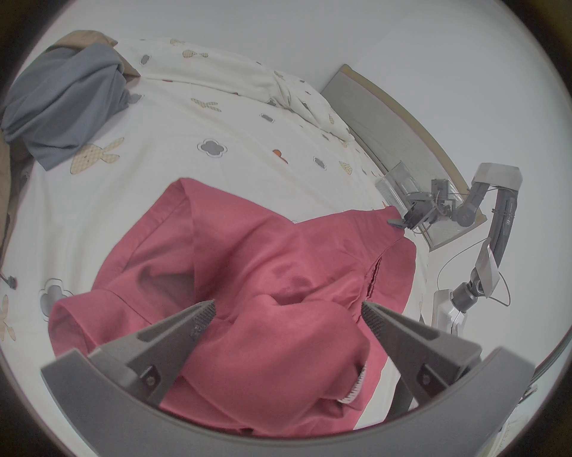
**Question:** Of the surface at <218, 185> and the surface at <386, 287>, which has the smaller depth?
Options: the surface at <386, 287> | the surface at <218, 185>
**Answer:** the surface at <218, 185>

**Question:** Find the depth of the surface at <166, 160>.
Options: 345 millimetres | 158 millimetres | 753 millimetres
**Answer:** 158 millimetres

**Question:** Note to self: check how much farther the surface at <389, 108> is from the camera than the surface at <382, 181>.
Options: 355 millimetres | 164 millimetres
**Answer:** 164 millimetres

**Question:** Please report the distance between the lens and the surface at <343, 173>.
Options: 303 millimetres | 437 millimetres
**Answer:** 437 millimetres

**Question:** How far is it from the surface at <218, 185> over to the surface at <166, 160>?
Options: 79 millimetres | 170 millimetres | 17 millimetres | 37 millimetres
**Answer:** 79 millimetres

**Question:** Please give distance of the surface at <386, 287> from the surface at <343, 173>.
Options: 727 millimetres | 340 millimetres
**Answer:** 340 millimetres

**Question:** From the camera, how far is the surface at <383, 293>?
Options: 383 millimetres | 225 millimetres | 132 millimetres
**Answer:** 225 millimetres

